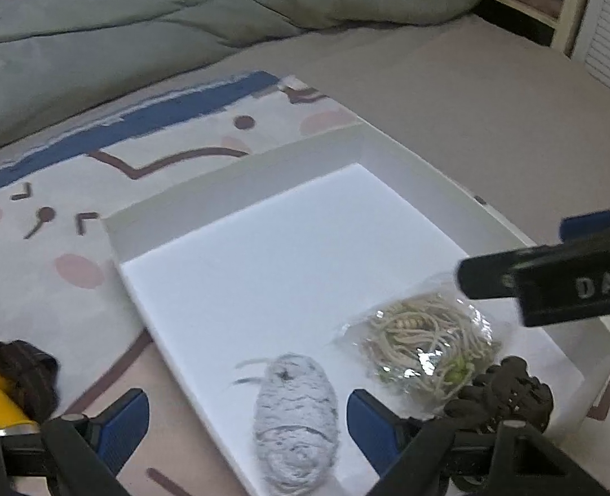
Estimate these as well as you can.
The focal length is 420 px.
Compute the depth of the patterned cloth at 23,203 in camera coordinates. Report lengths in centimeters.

Its depth is about 33.6 cm.

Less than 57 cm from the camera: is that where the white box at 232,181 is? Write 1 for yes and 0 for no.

1

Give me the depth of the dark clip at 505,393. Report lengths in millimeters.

About 221 mm.

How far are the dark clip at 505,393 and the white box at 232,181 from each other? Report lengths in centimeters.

Close to 26.4 cm.

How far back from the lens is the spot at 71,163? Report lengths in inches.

14.9 in.

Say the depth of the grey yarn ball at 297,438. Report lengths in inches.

About 8.0 in.

